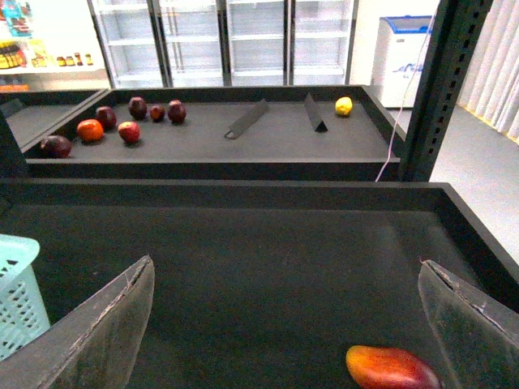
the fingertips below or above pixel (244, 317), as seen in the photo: above
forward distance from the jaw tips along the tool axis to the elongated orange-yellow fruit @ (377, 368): 184 mm
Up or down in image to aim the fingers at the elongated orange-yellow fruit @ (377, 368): down
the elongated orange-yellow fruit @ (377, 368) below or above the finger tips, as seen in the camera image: below
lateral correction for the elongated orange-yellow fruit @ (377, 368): right by 150 mm
